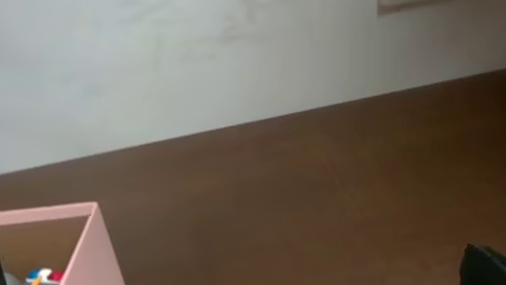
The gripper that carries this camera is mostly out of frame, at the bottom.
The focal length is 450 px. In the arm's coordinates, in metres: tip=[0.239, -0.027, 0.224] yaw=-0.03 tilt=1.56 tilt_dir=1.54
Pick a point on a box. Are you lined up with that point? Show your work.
Box: pixel (40, 237)
Where the gripper would land if it went straight down: below the picture
Gap right in the picture ≈ -0.176 m
Gap up in the picture ≈ 0.220 m
Picture right, in the arm's axes = (cos(yaw), sin(yaw)) = (cos(-0.03), sin(-0.03)) = (1.000, -0.030)
Picture up, in the arm's axes = (-sin(yaw), cos(yaw)) = (0.030, 1.000)
Move = gap right × picture right + gap up × picture up = -0.176 × (1.000, -0.030) + 0.220 × (0.030, 1.000) = (-0.169, 0.225) m
New position = tip + move = (0.239, -0.027) + (-0.169, 0.225) = (0.070, 0.198) m
Length of the move = √((-0.169)² + 0.225²) = 0.281 m
Lined up (within 0.02 m)? 0.281 ≥ 0.02, so no
